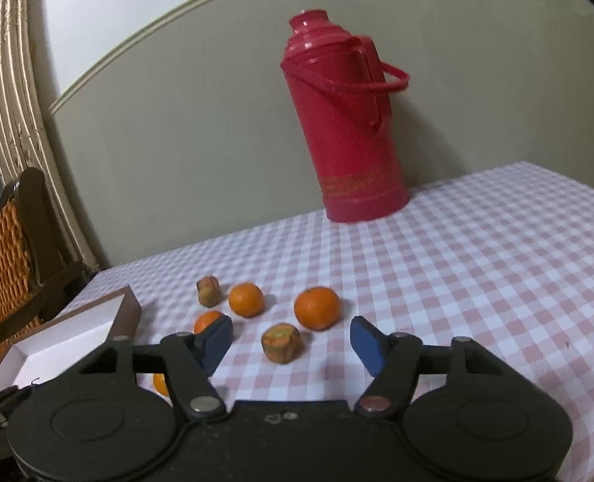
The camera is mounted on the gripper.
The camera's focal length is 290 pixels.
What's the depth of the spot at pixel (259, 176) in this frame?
59.4 centimetres
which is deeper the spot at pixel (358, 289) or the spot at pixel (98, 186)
the spot at pixel (98, 186)
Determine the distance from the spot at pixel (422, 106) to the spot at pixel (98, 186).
81.6 centimetres
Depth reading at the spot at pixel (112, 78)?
52.8 centimetres
